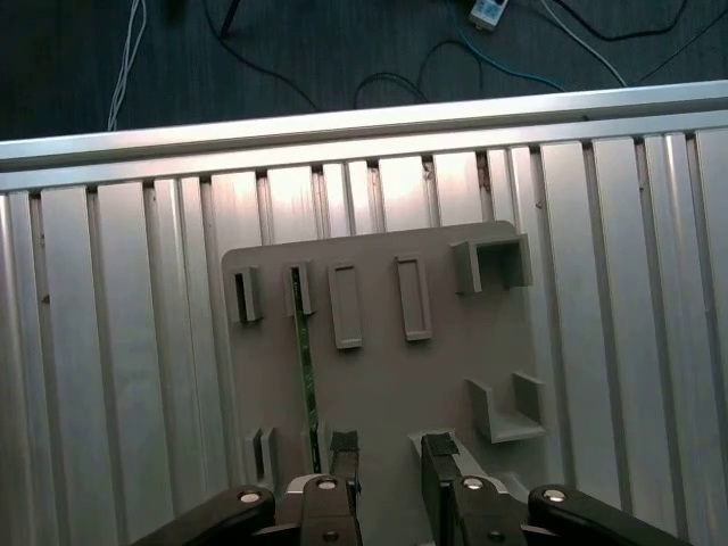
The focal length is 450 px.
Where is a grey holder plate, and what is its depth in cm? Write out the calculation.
Position in the image: (418, 321)
Edge pixels: (238, 405), (533, 374)
Size in the image = √((533 − 238)² + (405 − 374)²) = 297 px
Real size ≈ 20.6 cm
Depth = focal length × real size ÷ size in the image = 450 × 20.6 ÷ 297 = 31.2 cm
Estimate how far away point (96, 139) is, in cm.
31.4
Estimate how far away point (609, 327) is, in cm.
32.7
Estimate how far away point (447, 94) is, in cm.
117.2
